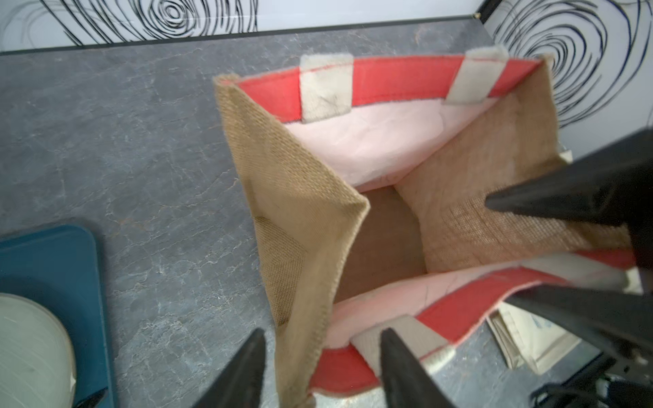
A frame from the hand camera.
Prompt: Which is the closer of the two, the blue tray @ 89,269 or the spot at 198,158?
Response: It's the blue tray @ 89,269.

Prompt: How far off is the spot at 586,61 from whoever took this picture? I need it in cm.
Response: Its depth is about 50.0 cm.

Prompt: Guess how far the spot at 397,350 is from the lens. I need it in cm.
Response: It's roughly 7.9 cm from the lens.

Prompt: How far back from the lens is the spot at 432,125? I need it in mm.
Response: Its depth is about 217 mm.

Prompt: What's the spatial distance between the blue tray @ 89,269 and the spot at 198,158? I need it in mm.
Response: Straight line: 182 mm.

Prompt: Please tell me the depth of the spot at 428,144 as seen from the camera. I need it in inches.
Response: Around 9.9 in.

